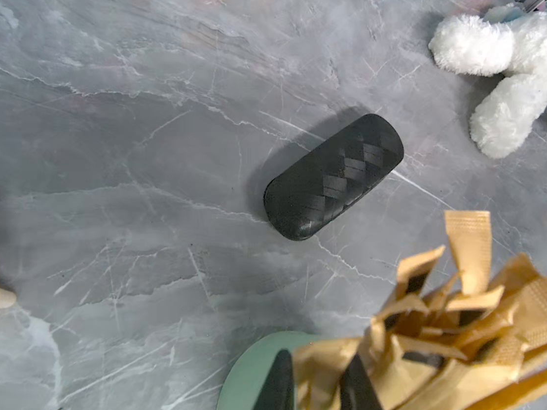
depth from camera for the point at (353, 236)
[centimetres] Number only.
31.9
How far away from the viewer does the point at (12, 255) sit, in centimetres? Number only.
25.1
i need the depth for the point at (136, 312)
[centimetres] Number only.
25.9
Less than 14 cm between the lens and the point at (285, 206)? Write 1 for yes and 0 for no.
0
Give the depth of the point at (515, 230) relative to the camera. [centimetres] Number only.
37.8
What's the range from the camera to the point at (319, 114), in centimetres? Number only.
34.6
Could you estimate how far the point at (286, 94) is from the camera, in centimetres? Number only.
34.2
In the actual world, the point at (136, 312) is how far from the point at (285, 206), in centimetres? Number only.
12.7
